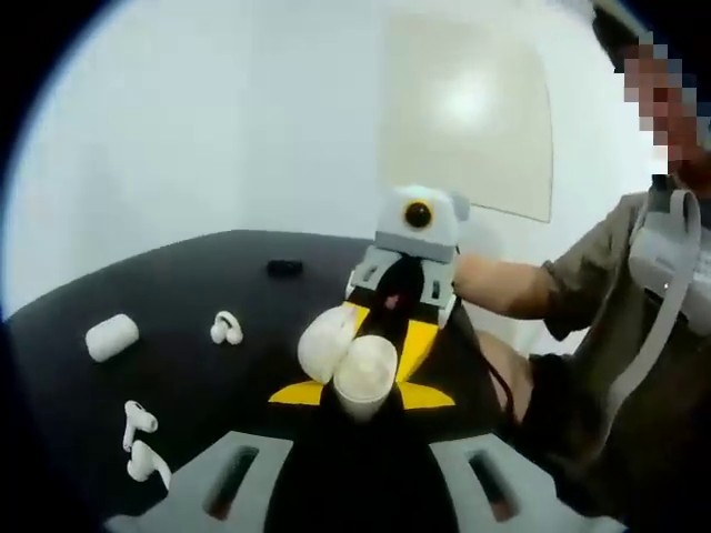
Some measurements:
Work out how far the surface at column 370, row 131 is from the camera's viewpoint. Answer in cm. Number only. 63.1
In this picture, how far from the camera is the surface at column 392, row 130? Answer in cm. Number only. 62.0
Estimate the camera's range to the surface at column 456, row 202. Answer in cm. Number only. 19.7
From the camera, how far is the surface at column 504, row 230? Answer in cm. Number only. 64.2
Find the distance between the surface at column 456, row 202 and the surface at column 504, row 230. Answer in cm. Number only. 57.5
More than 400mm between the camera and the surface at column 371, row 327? Nope
